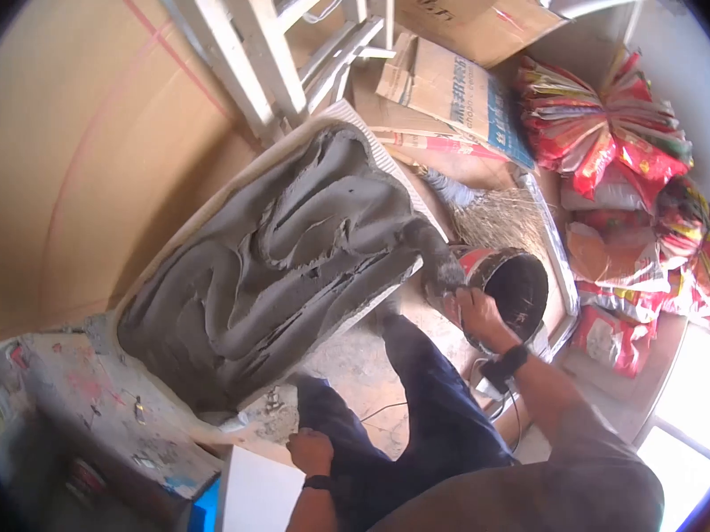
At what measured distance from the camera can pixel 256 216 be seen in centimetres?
48.4

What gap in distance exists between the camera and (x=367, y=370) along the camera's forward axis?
3.177ft

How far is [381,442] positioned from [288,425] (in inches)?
16.55

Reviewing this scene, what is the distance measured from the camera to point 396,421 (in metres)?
1.073

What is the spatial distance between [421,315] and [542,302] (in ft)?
1.468

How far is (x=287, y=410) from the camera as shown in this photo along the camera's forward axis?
925mm

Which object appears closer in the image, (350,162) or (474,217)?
(350,162)

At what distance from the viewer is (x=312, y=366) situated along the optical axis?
3.019 feet

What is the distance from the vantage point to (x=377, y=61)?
2.418ft

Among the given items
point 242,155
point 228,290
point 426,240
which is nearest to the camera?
point 228,290

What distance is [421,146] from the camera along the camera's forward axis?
84.4cm

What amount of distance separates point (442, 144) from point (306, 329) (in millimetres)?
755

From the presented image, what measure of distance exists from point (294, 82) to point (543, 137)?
0.883 m

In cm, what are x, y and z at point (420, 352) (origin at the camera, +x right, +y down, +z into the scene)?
(17.1, 22.5, 67.2)

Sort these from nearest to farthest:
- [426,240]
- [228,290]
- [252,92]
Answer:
[252,92] < [228,290] < [426,240]

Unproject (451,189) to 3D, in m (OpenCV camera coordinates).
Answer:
(0.325, -0.255, 0.855)

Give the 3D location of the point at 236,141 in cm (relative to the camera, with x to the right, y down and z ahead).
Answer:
(-31.7, -33.4, 63.1)

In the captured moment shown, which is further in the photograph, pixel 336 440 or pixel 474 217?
pixel 474 217

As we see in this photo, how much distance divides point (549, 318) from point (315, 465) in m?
1.292

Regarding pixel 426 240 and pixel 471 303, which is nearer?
pixel 471 303

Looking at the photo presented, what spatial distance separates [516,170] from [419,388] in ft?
3.109

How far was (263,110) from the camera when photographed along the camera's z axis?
471 mm

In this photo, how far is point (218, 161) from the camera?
1.980 ft
